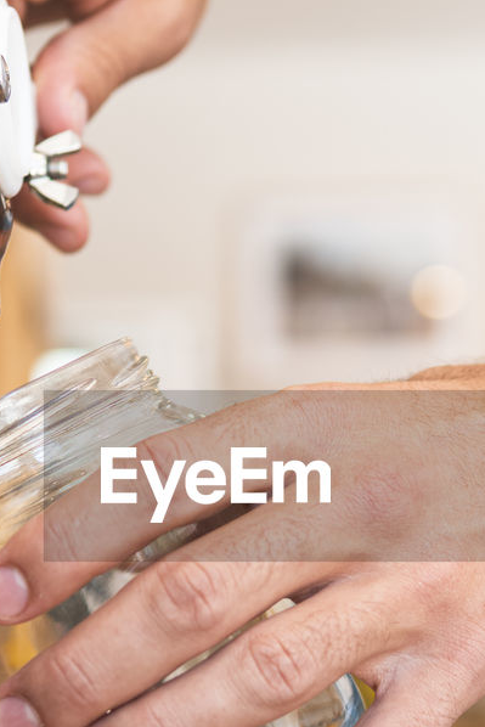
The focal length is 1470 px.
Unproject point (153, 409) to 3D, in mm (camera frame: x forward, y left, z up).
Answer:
(458, 28, -14)

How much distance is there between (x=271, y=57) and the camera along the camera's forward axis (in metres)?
3.82

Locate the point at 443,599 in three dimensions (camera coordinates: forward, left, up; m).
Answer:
(0.42, -0.06, -0.07)

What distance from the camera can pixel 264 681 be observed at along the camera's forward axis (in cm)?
39

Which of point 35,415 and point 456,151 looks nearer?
point 35,415

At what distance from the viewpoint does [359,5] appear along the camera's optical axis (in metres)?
3.63

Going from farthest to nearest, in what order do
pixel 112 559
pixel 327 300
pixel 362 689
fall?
pixel 327 300 → pixel 362 689 → pixel 112 559

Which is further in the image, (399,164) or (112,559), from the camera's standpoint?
(399,164)

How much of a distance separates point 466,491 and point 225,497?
7 centimetres

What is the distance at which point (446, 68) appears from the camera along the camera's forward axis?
3847 mm

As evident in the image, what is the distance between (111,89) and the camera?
670 mm

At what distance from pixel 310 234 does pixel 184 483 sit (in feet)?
10.8

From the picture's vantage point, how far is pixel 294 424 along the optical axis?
0.41 meters

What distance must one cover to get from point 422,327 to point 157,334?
0.64 m

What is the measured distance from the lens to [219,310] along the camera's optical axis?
12.0ft

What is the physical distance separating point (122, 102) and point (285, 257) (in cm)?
60

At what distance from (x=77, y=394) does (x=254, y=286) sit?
3.21 metres

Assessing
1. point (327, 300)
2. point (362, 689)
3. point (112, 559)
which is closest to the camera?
point (112, 559)

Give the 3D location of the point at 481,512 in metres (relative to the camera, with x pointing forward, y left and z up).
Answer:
(0.43, -0.07, -0.04)

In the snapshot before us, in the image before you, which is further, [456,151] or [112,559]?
[456,151]

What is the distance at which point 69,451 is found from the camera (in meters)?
0.43

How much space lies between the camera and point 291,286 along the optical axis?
11.9 feet

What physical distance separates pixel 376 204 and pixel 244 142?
37 centimetres
